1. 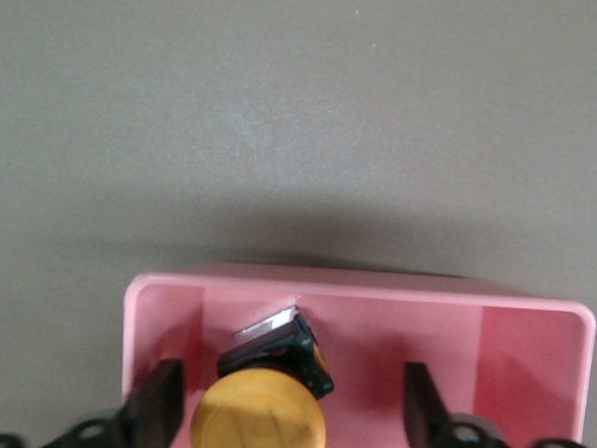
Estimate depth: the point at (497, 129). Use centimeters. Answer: 20.4
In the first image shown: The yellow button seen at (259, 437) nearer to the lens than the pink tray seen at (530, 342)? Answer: yep
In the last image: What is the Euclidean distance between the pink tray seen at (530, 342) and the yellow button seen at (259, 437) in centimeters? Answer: 11.0
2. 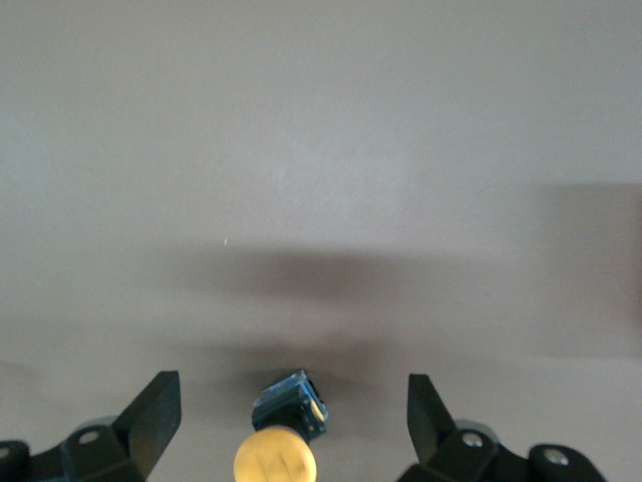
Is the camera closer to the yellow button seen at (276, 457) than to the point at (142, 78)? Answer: yep
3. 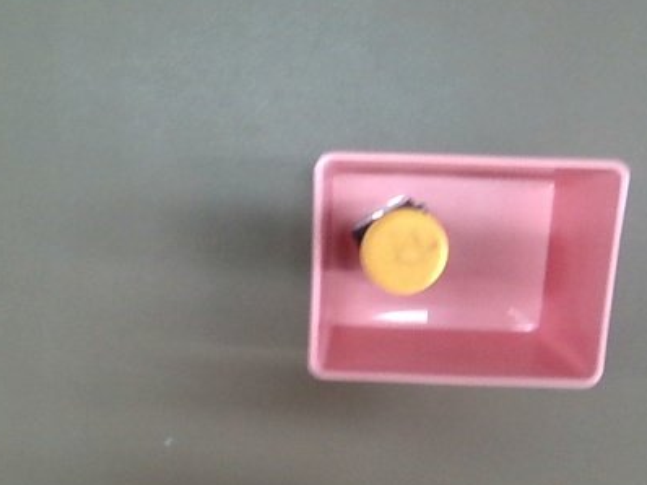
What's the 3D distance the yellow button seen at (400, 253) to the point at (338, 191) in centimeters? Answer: 8.7
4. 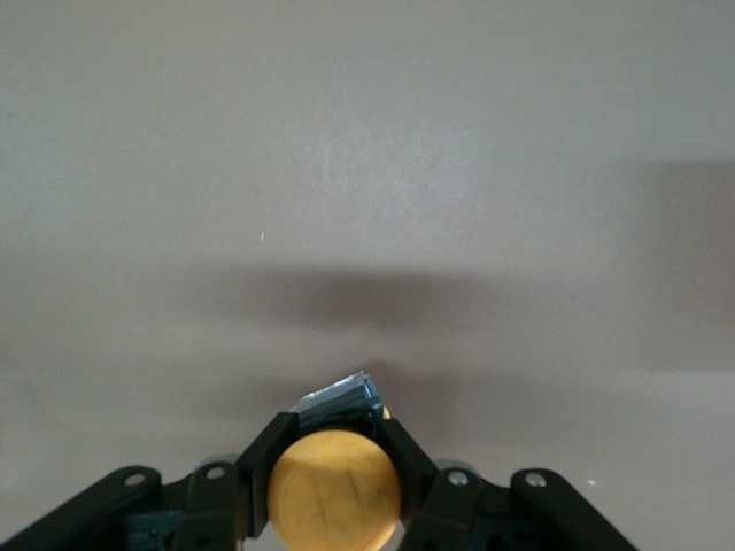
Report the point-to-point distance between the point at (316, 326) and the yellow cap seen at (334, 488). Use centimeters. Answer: 12.4
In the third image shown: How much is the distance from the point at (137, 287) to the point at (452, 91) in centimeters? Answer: 21.3
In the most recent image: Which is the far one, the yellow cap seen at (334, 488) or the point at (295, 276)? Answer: point at (295, 276)
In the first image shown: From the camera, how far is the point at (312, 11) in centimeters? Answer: 20.1
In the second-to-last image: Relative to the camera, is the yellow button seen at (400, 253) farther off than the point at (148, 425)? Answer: nope
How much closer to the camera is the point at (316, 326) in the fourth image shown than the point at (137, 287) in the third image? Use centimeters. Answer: 12.7
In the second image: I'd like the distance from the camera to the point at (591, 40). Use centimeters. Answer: 23.4
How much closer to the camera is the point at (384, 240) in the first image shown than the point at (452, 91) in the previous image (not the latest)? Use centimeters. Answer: 15.1
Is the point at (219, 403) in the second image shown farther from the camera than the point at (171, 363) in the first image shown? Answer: yep
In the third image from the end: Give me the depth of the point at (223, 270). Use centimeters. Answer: 25.0
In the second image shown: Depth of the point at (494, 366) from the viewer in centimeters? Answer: 24.8
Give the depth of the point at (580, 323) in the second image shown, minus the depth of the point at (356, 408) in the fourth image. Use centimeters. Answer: 7.6
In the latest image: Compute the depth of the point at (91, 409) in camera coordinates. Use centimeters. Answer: 25.4
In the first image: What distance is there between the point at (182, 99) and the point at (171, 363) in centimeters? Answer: 11.3
